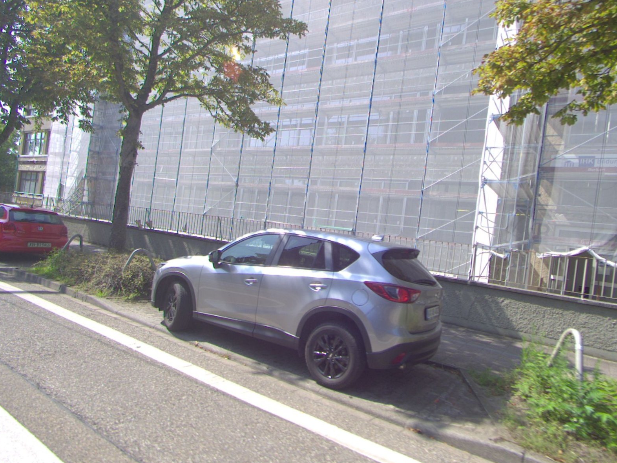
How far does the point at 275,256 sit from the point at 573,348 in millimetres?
5820

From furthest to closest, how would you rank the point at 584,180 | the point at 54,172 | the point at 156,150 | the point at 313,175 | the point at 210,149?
the point at 54,172, the point at 156,150, the point at 210,149, the point at 313,175, the point at 584,180

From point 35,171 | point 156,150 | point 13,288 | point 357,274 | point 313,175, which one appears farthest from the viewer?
point 35,171

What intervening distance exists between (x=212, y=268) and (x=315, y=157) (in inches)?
674

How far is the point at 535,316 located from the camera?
714 centimetres

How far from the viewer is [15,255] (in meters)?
11.9

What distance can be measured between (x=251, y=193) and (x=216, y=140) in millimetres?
4550

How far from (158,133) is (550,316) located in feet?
88.9

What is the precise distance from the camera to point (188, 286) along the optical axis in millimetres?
5723

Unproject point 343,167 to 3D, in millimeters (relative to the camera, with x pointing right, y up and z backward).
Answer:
(1881, 3298, -20776)

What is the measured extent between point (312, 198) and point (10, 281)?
1340cm

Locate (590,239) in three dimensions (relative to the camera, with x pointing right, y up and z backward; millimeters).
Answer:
(7911, -216, -10341)

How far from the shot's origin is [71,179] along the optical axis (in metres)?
33.1

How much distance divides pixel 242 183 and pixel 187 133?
20.8 ft

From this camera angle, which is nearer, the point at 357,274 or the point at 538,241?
the point at 357,274

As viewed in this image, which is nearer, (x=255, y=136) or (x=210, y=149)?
(x=255, y=136)

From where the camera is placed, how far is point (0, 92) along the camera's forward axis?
43.8 ft

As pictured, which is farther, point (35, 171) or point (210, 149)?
point (35, 171)

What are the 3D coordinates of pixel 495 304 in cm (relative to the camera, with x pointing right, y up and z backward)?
(379, -143, -757)

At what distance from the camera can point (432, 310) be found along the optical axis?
4.34m

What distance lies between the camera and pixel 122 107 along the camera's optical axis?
870cm

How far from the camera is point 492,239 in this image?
47.2ft

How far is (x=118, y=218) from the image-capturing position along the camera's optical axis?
8.85 metres
